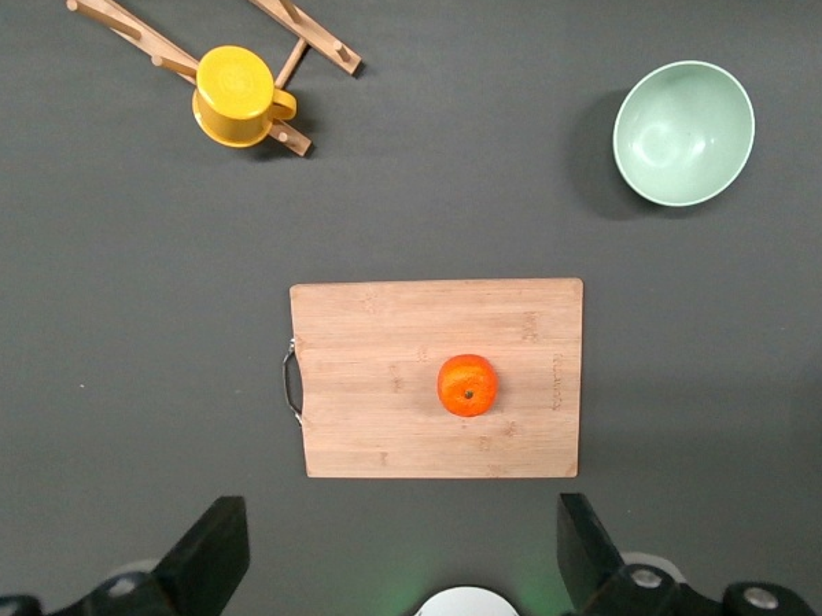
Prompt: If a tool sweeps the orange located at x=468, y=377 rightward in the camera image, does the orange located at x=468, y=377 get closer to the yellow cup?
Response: no

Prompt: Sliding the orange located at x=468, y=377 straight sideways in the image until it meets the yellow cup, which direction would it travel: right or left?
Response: left

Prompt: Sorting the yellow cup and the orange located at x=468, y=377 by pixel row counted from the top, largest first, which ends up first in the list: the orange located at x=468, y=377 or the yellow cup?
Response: the orange

